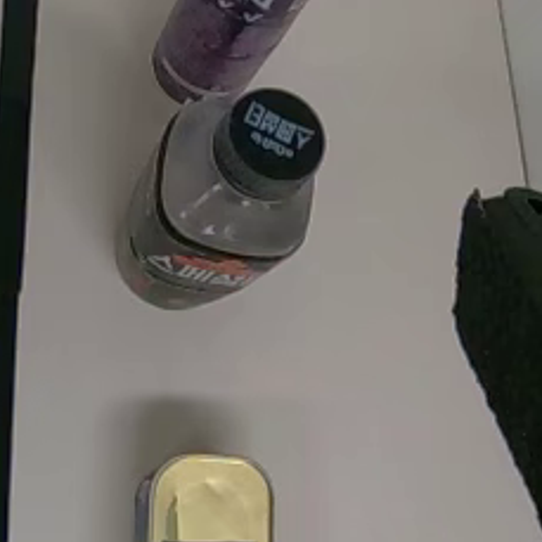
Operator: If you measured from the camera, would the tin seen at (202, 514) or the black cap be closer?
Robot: The closer one is the black cap.
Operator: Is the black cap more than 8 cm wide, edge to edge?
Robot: No.
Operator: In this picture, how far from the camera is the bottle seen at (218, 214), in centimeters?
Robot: Depth: 36.7 cm.
